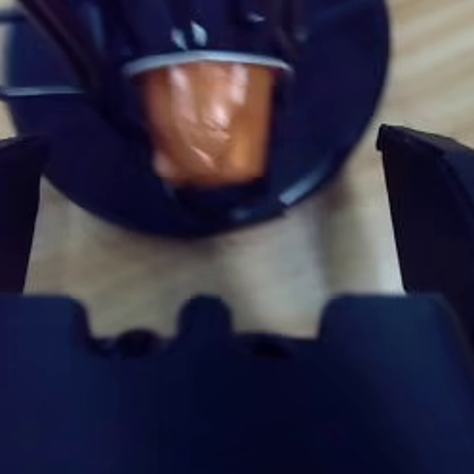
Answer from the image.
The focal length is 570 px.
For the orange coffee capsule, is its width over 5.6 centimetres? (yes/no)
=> no
